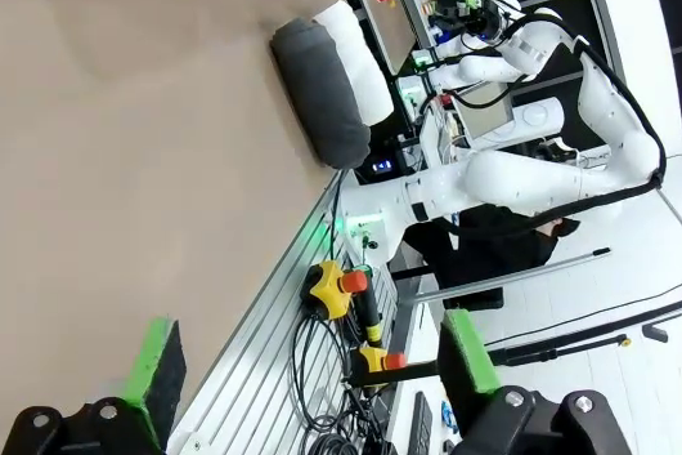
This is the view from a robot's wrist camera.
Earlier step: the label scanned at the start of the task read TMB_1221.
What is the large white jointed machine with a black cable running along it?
A robot arm
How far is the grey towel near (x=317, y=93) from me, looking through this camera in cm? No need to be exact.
59 centimeters
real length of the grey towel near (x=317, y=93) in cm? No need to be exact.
21 centimeters
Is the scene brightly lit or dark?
The scene is brightly lit.
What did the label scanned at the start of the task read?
The label read TMB_1221.
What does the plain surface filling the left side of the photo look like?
It is a smooth, flat, tan or beige surface, like a tabletop.
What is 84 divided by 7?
84 divided by 7 is 12.
